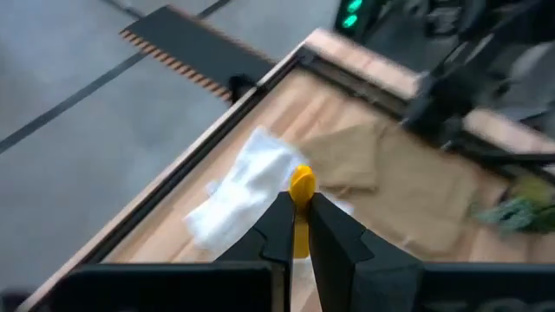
Prompt: What distance is the surface at (380, 42) from the camera at? (Unit: m)
Response: 2.06 metres

Prompt: distance from camera to the surface at (534, 215)? (Unit: m)
Response: 0.51 metres

Prompt: Camera distance of the surface at (329, 192)? (Unit: m)
Response: 0.57 metres

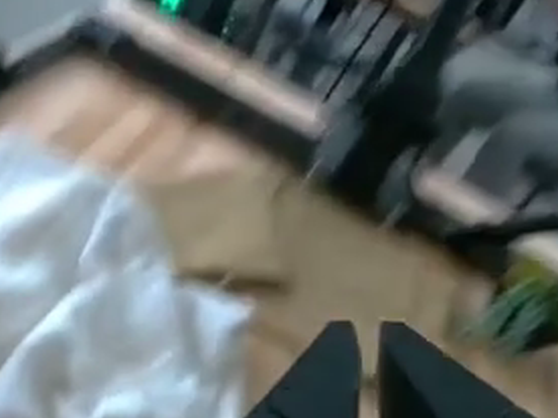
Prompt: What distance is the surface at (259, 324) from the camera at? (Unit: m)
Response: 0.58 metres

Prompt: distance from camera to the surface at (106, 400)? (Unit: m)
Response: 0.43 metres

Prompt: Camera distance of the surface at (51, 57)? (Unit: m)
Response: 0.76 metres

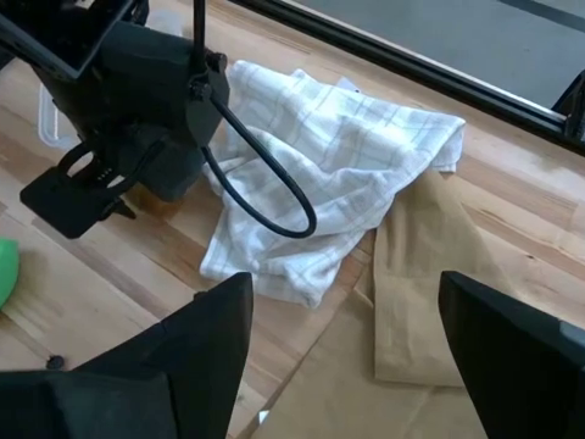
Prompt: What distance is the surface at (500, 142) from the camera at? (Unit: m)
Response: 0.46 metres

Prompt: distance from camera to the surface at (277, 99)? (Unit: m)
Response: 0.44 metres

Prompt: Camera distance of the surface at (255, 37)? (Unit: m)
Response: 0.55 metres

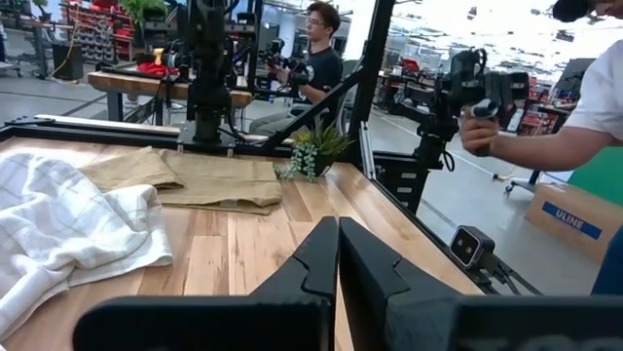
Prompt: What distance is the surface at (199, 155) from the camera at? (Unit: m)
Response: 0.71 metres

Prompt: distance from camera to the surface at (593, 208)? (Unit: m)
Response: 2.71 metres

Prompt: Camera distance of the surface at (39, 268)? (Unit: m)
Response: 0.27 metres

